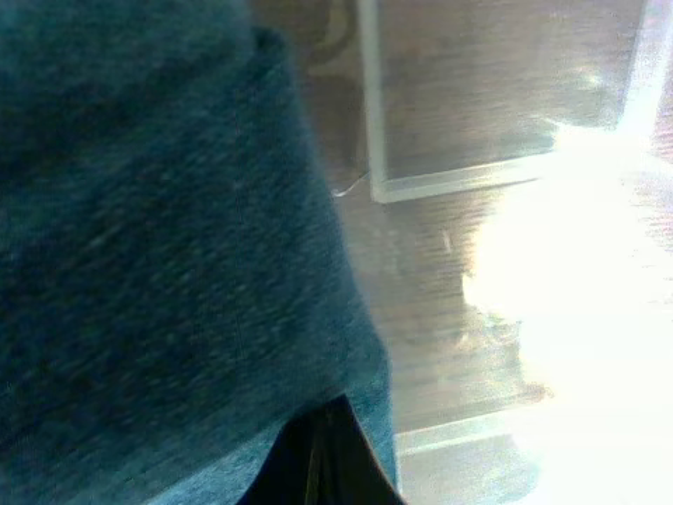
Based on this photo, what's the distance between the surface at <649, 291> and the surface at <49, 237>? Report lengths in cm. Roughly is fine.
19

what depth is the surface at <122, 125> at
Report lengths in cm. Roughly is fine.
10

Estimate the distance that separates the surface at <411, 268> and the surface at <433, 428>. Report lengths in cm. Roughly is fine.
8

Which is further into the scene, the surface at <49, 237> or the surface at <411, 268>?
surface at <411, 268>

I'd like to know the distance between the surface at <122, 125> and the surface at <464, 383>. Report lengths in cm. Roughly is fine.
14

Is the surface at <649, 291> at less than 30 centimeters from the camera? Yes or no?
Yes

